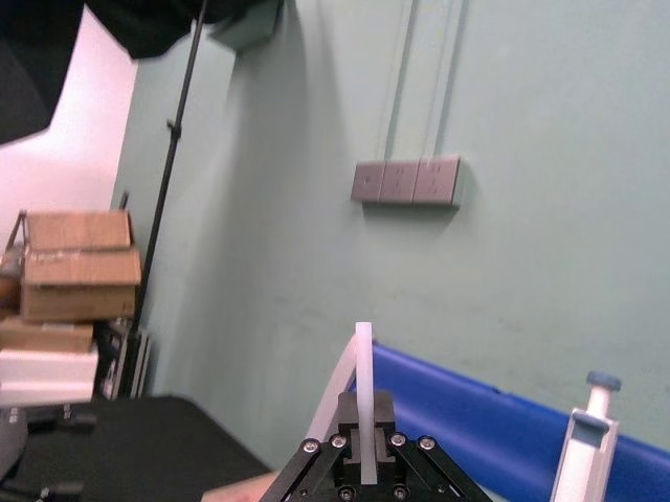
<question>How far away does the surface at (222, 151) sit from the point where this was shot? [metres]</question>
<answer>1.504 m</answer>
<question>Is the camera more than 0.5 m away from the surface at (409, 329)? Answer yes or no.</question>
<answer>yes</answer>
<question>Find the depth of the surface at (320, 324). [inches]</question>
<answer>39.9 in</answer>
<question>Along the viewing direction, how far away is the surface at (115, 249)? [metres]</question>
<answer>1.705 m</answer>
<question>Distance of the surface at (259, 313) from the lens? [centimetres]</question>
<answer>120.6 cm</answer>
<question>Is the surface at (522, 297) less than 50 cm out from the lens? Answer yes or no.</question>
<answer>no</answer>
